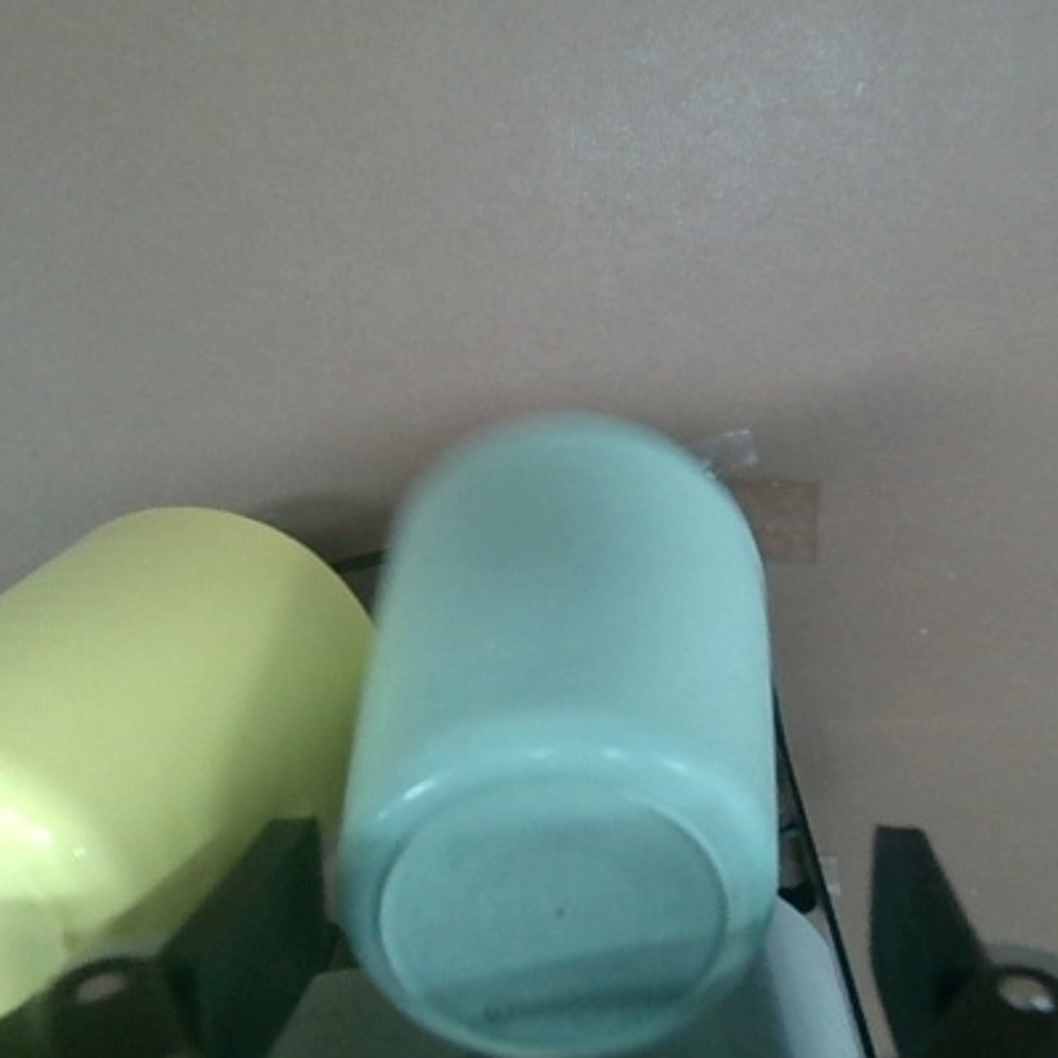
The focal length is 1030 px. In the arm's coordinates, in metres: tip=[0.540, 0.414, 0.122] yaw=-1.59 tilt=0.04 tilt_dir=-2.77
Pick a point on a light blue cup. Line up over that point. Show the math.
Light blue cup: at (556, 862)
Where the gripper would land: (606, 857)
Offset right in the image ≈ -0.005 m
Offset up in the image ≈ 0.015 m
Image right, in the arm's axes = (cos(yaw), sin(yaw)) = (cos(-1.59), sin(-1.59)) = (-0.019, -1.000)
Image up, in the arm's axes = (-sin(yaw), cos(yaw)) = (1.000, -0.019)
Move = offset right × image right + offset up × image up = -0.005 × (-0.019, -1.000) + 0.015 × (1.000, -0.019) = (0.015, 0.005) m
Target = tip + move = (0.540, 0.414) + (0.015, 0.005) = (0.555, 0.419) m
Length of the move = √(0.015² + 0.005²) = 0.016 m
Lined up before the move (within 0.02 m)? 0.016 < 0.02, so yes
